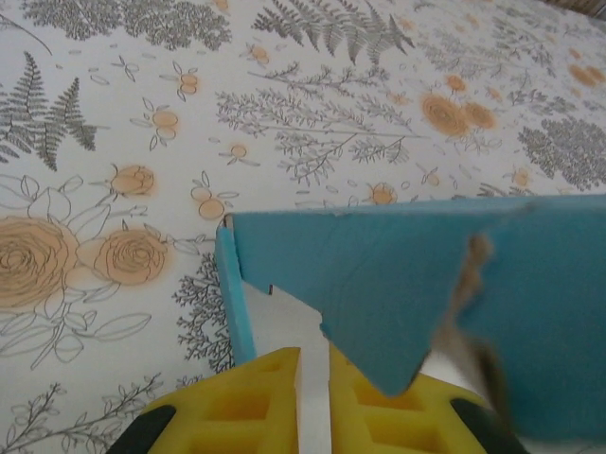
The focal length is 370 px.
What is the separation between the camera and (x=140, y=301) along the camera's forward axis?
5.93 inches

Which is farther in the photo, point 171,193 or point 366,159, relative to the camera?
point 366,159

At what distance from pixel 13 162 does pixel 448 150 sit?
0.26 meters

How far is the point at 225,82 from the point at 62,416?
0.19 m

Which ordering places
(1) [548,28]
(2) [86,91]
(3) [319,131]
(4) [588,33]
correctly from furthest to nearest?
(4) [588,33] > (1) [548,28] > (3) [319,131] > (2) [86,91]

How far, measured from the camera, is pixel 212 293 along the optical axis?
16.2 cm

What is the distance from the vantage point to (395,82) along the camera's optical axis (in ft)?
0.97

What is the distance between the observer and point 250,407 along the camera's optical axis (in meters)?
0.07

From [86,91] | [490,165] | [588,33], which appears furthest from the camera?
[588,33]

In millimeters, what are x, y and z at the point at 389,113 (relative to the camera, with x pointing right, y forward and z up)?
(62, 273, 84)

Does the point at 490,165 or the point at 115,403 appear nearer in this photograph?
the point at 115,403

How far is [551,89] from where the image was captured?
0.40 metres

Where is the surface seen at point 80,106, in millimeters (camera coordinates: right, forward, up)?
(-116, 187, 62)

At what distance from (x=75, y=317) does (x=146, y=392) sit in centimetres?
4.0

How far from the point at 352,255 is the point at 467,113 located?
0.980ft

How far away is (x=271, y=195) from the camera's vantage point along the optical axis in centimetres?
20.0

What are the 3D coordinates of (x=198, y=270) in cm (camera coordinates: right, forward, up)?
(-4.8, 16.5, -1.9)

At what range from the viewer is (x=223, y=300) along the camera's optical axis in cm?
15.0

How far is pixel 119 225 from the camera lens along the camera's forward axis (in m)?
0.16

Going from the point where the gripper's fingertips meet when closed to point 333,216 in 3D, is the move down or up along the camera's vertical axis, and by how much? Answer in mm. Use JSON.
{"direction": "up", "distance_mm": 36}

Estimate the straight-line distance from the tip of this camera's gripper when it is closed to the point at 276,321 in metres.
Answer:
0.07

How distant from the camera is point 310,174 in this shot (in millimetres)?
217

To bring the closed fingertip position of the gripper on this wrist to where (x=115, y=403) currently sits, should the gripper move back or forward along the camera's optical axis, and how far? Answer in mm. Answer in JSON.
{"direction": "forward", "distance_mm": 37}

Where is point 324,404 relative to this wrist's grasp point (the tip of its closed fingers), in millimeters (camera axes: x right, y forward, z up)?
(6, 61, -40)

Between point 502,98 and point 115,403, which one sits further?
point 502,98

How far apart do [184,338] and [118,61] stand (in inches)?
6.48

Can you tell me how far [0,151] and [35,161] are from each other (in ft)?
0.05
